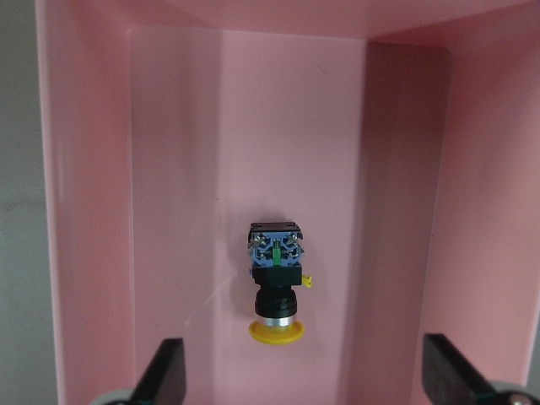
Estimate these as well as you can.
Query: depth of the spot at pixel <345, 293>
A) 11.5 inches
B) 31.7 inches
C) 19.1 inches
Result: A
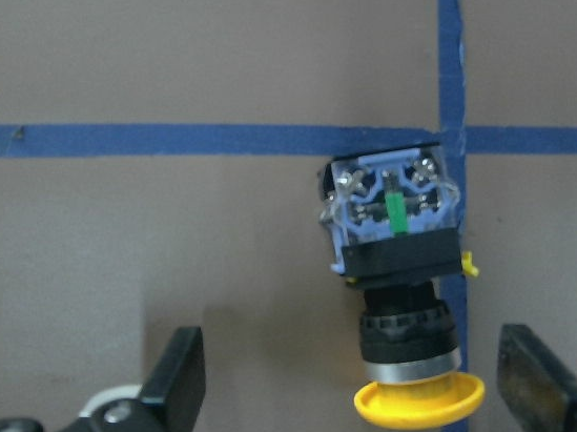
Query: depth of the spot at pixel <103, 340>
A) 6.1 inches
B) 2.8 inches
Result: A
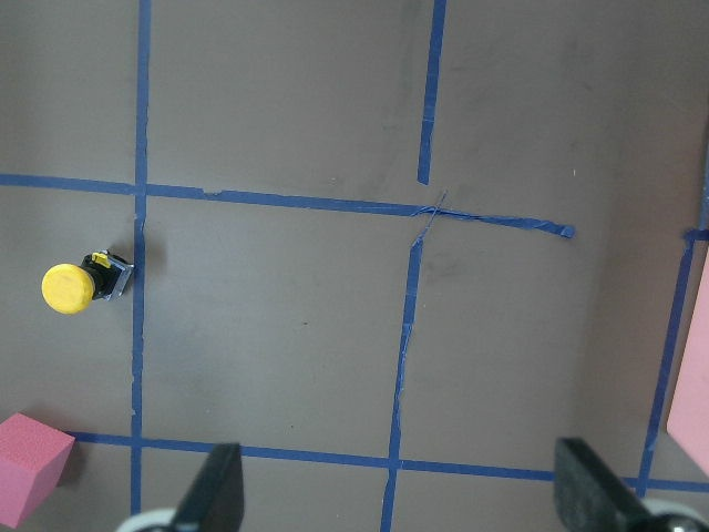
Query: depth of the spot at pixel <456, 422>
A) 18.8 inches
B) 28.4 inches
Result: A
